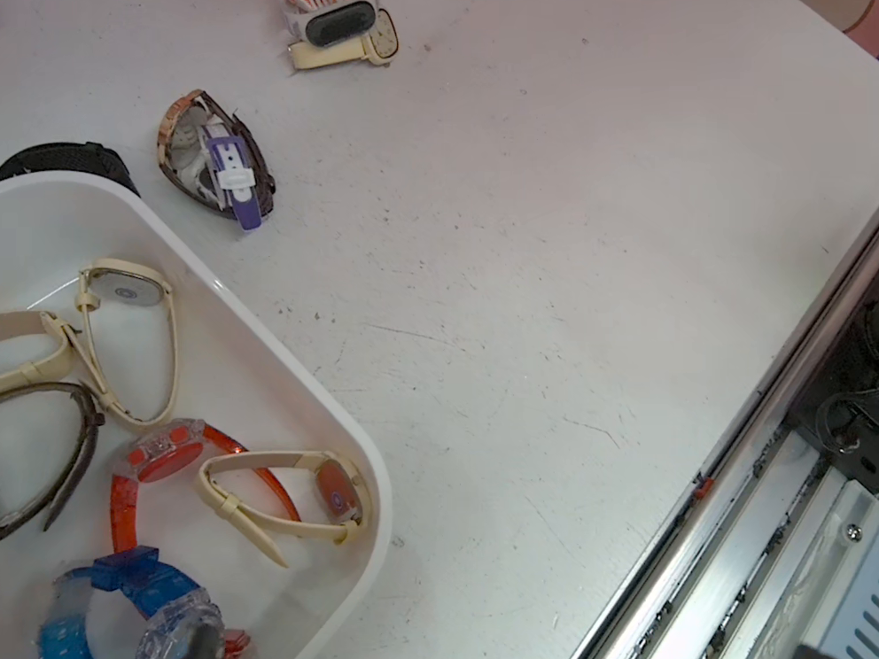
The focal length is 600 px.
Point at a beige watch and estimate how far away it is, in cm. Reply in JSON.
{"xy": [377, 46], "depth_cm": 40.8}
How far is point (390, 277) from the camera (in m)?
0.362
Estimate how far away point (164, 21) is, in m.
0.402
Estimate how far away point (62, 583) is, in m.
0.266
